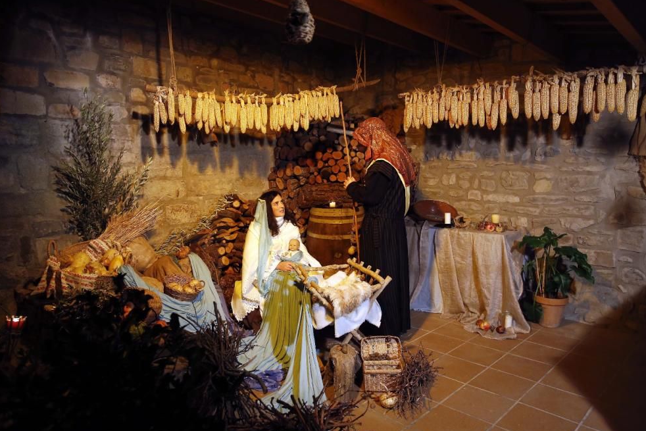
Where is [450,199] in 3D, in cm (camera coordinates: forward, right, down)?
(548, 154, -20)

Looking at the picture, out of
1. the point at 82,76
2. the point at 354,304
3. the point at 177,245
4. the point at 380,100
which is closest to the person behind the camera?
the point at 354,304

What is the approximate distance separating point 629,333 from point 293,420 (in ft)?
12.2

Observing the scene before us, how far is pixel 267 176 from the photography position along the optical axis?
5638 millimetres

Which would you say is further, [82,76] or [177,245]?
[177,245]

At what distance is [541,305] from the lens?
4535 mm

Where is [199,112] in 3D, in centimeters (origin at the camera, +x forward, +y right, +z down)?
(411, -111, -93)

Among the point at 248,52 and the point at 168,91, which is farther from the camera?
the point at 248,52

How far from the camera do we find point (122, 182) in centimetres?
415

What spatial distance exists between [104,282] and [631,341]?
4.50 metres

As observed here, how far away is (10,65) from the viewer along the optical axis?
359cm

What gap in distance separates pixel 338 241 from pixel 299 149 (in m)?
1.37

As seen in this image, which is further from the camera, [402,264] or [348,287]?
[402,264]

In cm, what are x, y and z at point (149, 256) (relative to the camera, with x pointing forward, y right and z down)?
(397, -151, 36)

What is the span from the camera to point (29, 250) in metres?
3.78

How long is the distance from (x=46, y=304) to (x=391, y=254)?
105 inches

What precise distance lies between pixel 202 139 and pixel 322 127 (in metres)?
1.37

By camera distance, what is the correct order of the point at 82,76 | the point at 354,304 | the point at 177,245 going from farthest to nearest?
the point at 177,245 → the point at 82,76 → the point at 354,304

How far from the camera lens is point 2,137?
3585 mm

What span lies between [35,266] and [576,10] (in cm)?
496

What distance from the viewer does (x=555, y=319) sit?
4491 millimetres

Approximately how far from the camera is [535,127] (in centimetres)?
477

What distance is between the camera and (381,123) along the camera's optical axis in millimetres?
4066
